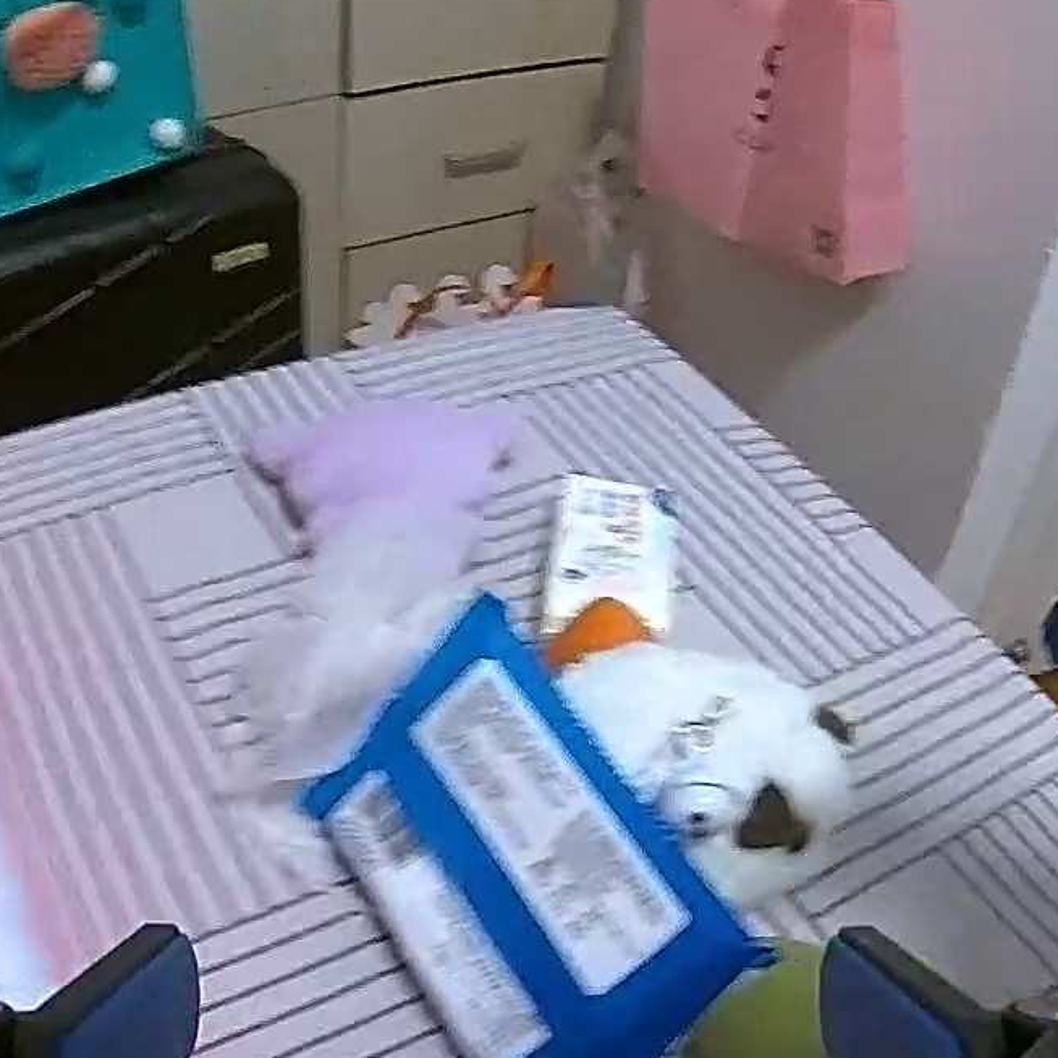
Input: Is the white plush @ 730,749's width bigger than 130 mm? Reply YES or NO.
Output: NO
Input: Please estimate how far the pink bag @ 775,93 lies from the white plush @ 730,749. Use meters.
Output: Roughly 0.904 m
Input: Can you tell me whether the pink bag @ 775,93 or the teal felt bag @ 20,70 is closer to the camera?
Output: The teal felt bag
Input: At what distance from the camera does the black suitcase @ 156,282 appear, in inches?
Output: Roughly 37.0 in
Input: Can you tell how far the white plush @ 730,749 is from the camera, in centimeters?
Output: Roughly 30.2 cm
